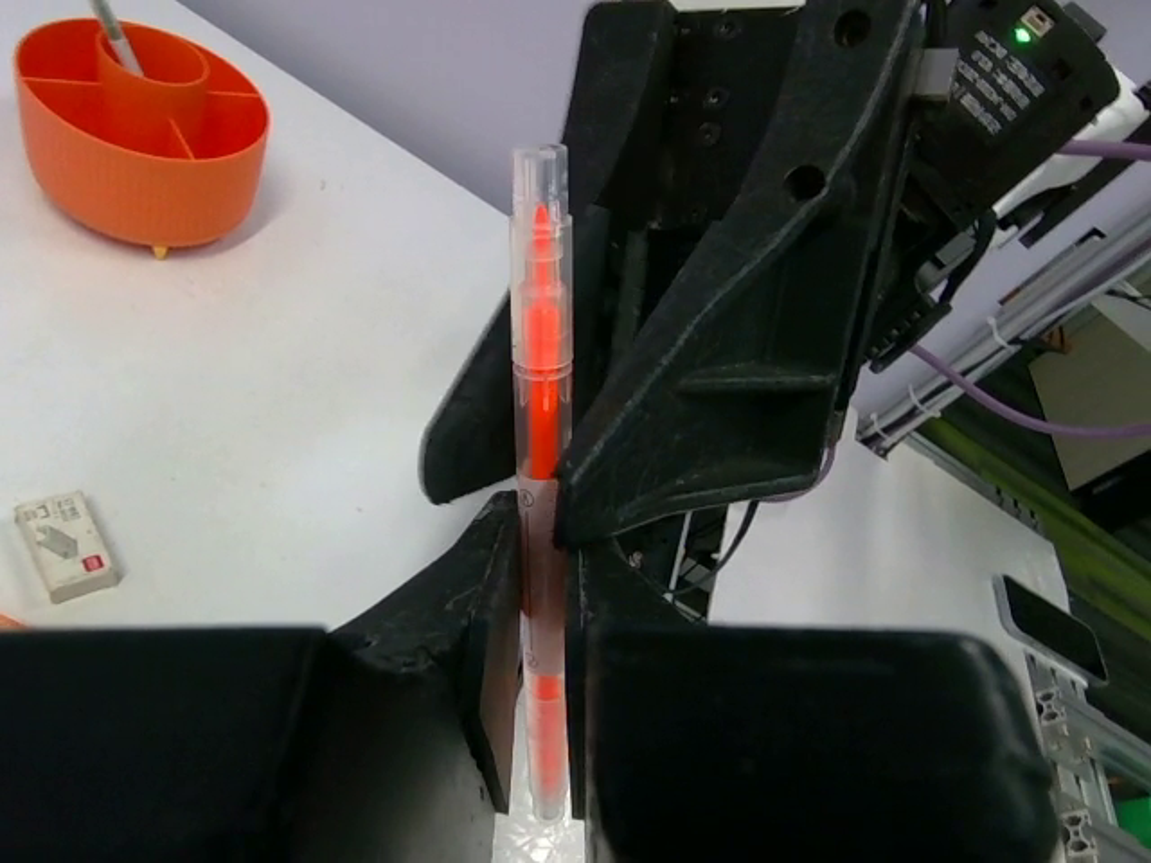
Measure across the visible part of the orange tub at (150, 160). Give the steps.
Real size ≈ 14.2 cm
Opposite edges: (94, 228), (170, 34)
Apparent size = √((170 - 94)² + (228 - 34)²) = 208 px
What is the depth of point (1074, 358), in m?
3.423
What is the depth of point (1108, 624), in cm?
258.6
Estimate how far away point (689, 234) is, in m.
0.169
